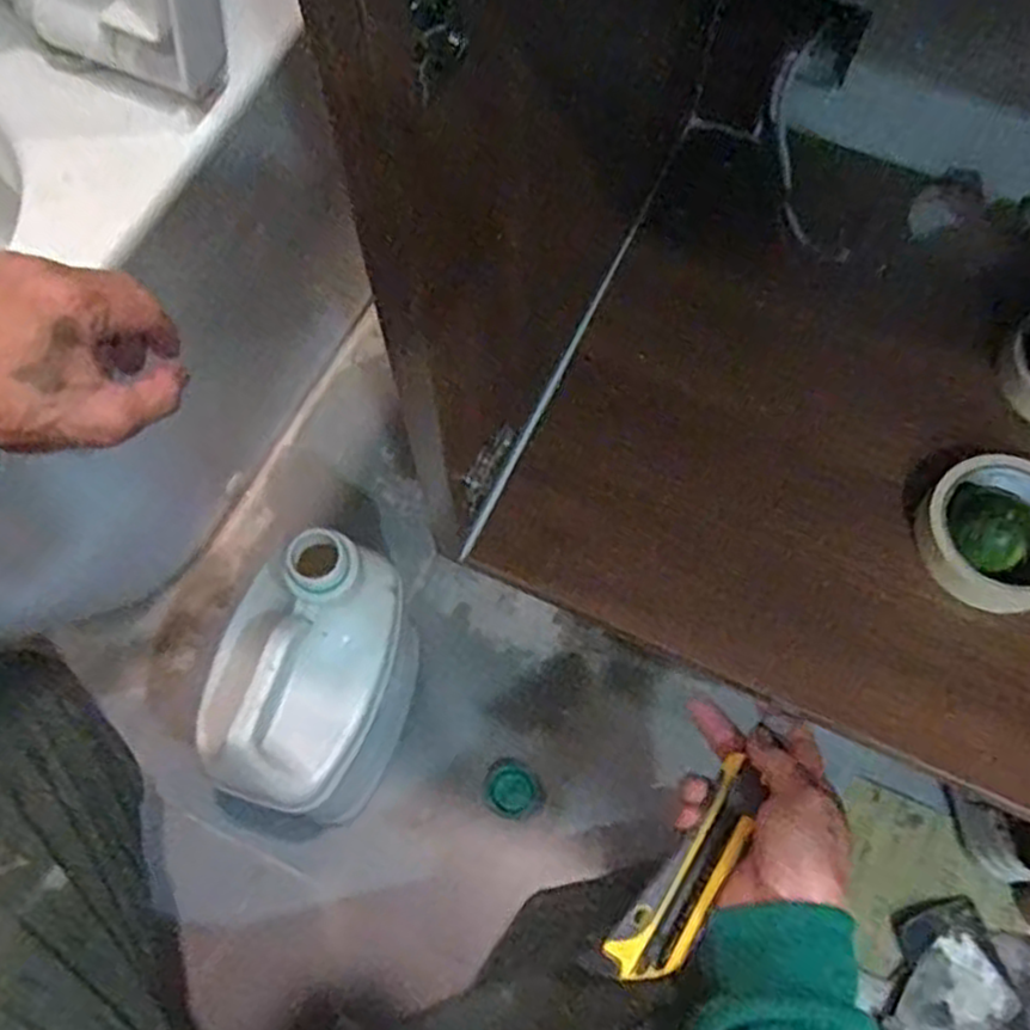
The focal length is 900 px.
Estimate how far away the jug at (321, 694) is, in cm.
65.1
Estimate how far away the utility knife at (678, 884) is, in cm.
49.1
